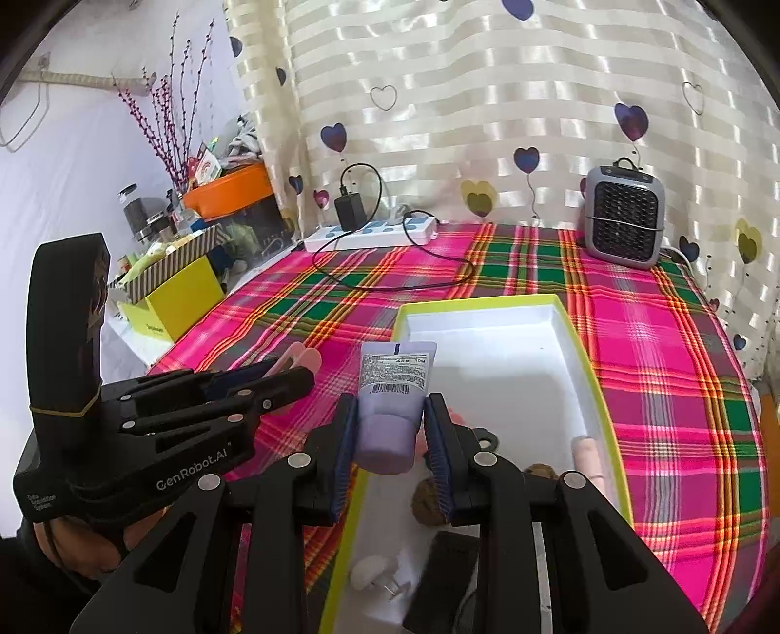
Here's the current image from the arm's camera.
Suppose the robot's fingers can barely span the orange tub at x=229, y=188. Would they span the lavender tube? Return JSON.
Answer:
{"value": "yes"}
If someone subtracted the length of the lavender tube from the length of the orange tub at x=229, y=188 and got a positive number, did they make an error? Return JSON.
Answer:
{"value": "no"}
